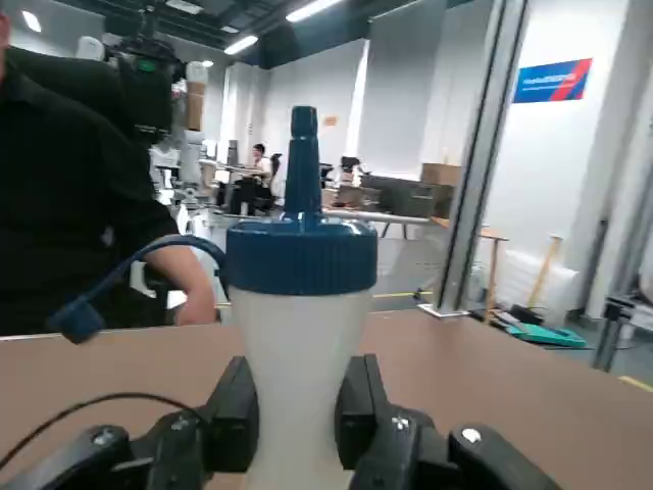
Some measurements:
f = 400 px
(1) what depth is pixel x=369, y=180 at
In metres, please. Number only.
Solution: 2.545
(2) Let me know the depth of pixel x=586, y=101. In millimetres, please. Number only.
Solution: 2948
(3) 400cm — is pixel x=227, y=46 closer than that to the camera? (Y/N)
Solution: N.
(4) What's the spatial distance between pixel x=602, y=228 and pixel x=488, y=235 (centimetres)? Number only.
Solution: 159.5
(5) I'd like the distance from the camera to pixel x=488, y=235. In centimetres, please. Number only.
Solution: 232.7
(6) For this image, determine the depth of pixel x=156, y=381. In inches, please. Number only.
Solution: 12.9
